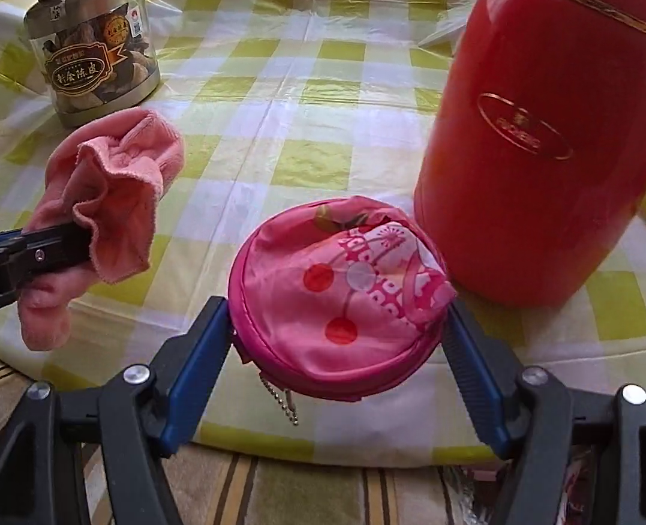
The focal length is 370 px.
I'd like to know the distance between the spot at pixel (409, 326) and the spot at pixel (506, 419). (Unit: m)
about 0.042 metres
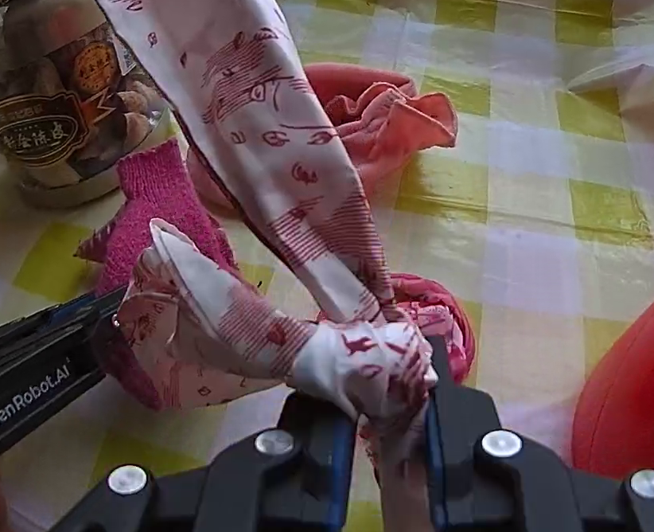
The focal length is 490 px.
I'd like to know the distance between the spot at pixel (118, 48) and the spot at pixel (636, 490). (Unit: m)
about 0.304 metres
